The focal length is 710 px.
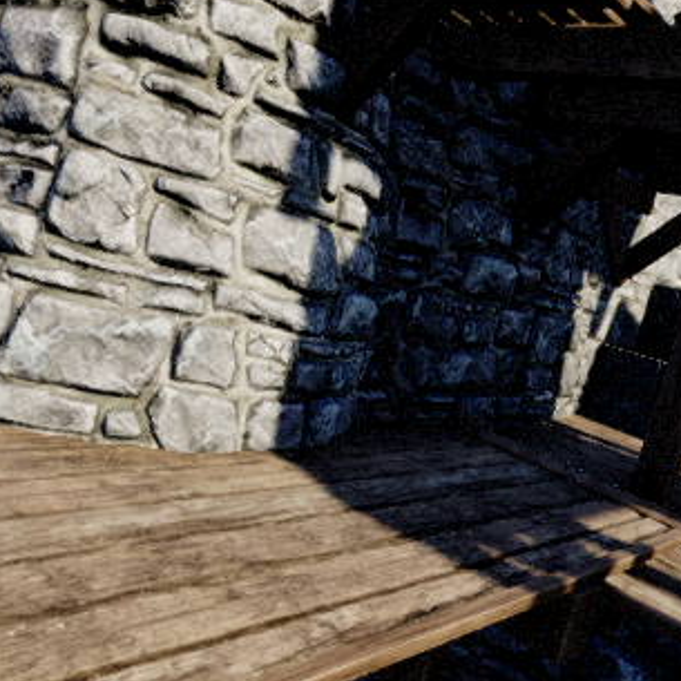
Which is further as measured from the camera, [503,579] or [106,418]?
[106,418]

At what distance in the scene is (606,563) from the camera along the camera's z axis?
4.04 metres

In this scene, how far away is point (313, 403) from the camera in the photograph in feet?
18.0

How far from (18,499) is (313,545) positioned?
1.40 meters

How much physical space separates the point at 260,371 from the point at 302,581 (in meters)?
1.89

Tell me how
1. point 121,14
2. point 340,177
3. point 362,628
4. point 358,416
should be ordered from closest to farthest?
point 362,628 → point 121,14 → point 340,177 → point 358,416

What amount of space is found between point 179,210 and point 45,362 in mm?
1185

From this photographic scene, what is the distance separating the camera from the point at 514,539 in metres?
4.30

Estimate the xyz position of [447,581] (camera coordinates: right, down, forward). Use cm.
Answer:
(56, 126, 357)

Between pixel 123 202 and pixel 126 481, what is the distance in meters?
1.64

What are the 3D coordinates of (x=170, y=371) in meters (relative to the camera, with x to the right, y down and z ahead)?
(-1.00, 0.22, 4.71)

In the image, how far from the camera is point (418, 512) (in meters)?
4.46

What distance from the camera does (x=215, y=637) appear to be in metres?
2.84

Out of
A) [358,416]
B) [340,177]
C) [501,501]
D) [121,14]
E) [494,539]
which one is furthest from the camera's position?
[358,416]

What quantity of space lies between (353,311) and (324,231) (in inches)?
28.5

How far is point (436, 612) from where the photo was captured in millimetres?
3234

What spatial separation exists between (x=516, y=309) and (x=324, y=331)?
9.66ft

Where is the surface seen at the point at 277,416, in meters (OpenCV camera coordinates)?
(-0.40, 0.56, 5.14)

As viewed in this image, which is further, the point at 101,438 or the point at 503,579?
the point at 101,438

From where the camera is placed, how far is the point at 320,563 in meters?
3.54

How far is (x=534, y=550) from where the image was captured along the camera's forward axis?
13.7 feet

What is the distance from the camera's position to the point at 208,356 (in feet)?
15.7

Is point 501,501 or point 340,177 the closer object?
point 501,501
